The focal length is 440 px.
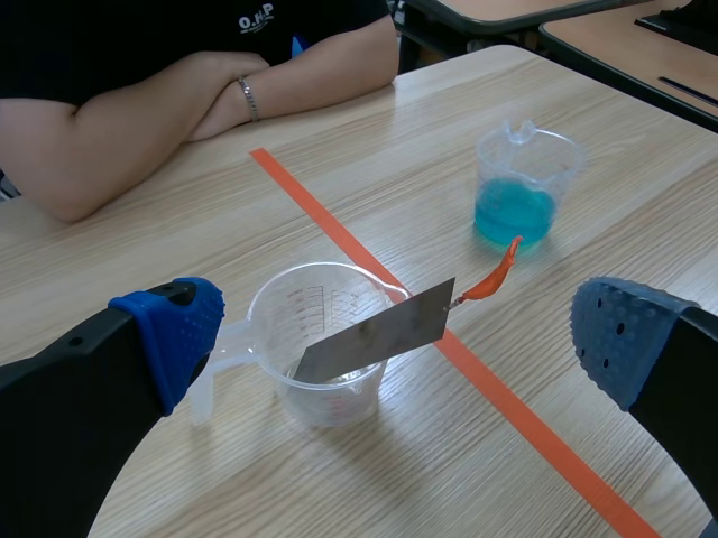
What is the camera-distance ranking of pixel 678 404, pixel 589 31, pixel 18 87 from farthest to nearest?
pixel 589 31, pixel 18 87, pixel 678 404

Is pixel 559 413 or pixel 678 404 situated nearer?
pixel 678 404

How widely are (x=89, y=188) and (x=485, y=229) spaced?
0.388 metres

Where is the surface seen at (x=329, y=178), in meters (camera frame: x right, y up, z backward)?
(-0.039, 0.114, -0.505)

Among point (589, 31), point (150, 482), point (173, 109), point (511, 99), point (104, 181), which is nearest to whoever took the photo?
point (150, 482)

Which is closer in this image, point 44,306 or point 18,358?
point 18,358

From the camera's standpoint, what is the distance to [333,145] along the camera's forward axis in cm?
55.1

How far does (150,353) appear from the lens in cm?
8.7

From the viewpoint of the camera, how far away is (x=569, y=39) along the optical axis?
79.6 cm

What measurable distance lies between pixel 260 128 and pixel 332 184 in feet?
0.495

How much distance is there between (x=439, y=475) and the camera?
29.3 centimetres

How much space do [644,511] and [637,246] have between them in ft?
0.870

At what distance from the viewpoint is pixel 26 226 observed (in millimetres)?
439

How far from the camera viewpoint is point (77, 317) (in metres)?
0.370

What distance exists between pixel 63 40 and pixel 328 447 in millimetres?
427

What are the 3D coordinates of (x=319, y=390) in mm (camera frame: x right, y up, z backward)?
(-24, -63, -245)

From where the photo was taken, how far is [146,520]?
0.891 feet

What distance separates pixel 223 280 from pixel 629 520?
14.00 inches

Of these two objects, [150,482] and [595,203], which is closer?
[150,482]

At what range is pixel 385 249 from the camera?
0.433 metres

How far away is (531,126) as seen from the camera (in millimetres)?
435

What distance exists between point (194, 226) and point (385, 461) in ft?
0.972

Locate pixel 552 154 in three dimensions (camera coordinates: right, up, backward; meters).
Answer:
(0.183, 0.120, -0.423)
